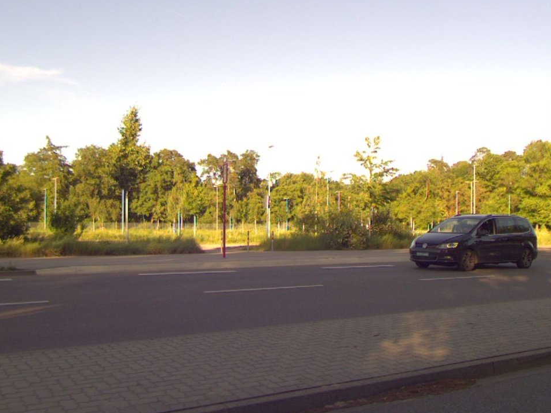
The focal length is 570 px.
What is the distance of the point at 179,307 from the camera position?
8478 millimetres

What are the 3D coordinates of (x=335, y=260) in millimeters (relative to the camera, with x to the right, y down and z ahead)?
(1762, 1570, 17169)

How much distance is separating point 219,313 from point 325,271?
6.08 m

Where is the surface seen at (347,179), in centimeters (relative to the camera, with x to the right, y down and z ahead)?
(410, -149, 3343)

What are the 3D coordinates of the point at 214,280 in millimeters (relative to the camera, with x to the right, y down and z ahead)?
(-1239, 1436, 11502)

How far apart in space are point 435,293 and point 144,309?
531 cm

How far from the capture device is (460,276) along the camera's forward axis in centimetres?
1353

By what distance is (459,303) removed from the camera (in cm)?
865

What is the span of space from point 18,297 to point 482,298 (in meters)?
7.30

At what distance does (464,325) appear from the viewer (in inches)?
273

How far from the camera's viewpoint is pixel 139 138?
24.5m

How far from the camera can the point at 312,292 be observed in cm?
1036

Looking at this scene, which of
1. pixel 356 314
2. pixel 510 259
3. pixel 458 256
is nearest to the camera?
pixel 356 314

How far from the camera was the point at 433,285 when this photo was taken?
464 inches

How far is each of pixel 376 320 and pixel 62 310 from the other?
14.1 ft

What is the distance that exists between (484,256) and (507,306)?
10.0m

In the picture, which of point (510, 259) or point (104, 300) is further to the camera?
point (510, 259)

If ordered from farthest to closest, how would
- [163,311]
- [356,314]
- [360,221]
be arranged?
1. [360,221]
2. [163,311]
3. [356,314]

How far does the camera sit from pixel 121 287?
1024 centimetres

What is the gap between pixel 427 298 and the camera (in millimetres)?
9867

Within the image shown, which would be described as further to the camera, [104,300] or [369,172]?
[369,172]

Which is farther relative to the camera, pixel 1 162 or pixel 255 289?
pixel 1 162

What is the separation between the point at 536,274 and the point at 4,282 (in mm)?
12109
